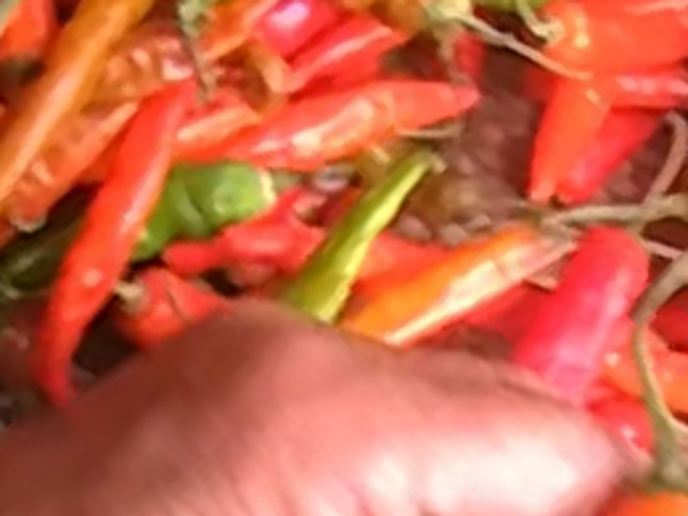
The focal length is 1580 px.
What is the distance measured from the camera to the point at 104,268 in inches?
11.06

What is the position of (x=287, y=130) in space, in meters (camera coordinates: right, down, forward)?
(-0.012, -0.026, 0.320)

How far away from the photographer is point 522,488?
212 mm

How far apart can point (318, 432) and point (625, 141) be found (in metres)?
0.198

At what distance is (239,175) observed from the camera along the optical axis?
0.967 feet

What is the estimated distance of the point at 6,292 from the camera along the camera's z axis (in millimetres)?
290

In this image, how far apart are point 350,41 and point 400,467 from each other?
151 mm

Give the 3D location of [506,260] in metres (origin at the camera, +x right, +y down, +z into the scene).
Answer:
(0.032, 0.000, 0.311)

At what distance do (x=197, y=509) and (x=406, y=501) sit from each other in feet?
0.091

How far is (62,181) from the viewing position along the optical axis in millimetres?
285

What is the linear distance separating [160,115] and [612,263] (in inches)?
4.11

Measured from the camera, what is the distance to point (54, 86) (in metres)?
0.264

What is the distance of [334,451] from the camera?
20.1 cm

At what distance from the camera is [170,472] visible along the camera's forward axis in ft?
0.656

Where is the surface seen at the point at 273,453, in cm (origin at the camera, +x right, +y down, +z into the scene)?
(-0.9, 2.4, 19.9)

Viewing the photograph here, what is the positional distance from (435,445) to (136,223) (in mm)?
96

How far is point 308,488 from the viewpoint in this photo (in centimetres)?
20.0
